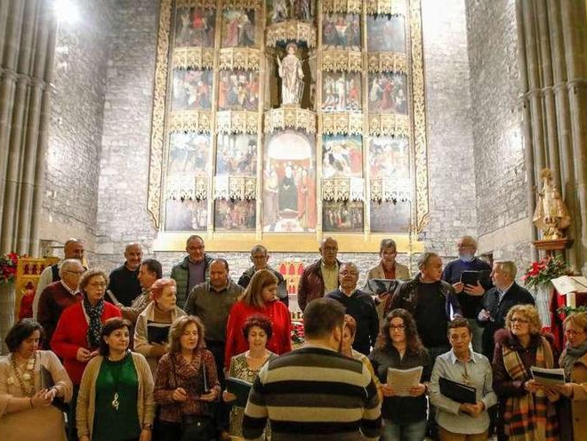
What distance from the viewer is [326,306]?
7.44 feet

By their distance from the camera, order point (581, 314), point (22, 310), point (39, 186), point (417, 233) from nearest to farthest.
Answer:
1. point (581, 314)
2. point (22, 310)
3. point (39, 186)
4. point (417, 233)

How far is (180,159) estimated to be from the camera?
13233mm

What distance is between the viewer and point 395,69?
13.4 metres

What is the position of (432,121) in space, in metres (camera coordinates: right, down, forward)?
(3.51, -2.49, 13.41)

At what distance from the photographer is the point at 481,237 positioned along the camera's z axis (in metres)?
12.6

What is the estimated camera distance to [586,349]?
3.63 meters

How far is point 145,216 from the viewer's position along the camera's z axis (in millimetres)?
13101

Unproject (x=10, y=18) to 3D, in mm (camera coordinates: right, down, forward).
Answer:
(-4659, -3330, 9194)

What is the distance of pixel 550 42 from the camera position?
893 cm

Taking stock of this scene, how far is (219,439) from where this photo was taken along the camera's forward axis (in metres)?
3.97

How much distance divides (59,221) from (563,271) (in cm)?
927

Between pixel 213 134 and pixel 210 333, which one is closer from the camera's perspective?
pixel 210 333

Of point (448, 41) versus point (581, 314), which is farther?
point (448, 41)

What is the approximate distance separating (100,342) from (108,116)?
36.2ft

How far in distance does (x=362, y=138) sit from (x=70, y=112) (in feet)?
21.6

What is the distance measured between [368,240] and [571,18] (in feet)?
20.4

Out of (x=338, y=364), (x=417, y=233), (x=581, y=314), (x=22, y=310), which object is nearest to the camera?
(x=338, y=364)

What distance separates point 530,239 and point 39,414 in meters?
8.30

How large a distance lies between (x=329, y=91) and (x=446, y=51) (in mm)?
3299

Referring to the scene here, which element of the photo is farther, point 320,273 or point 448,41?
point 448,41

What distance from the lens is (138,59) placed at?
13852mm

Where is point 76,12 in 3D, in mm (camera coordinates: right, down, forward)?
(-4778, -4588, 12199)
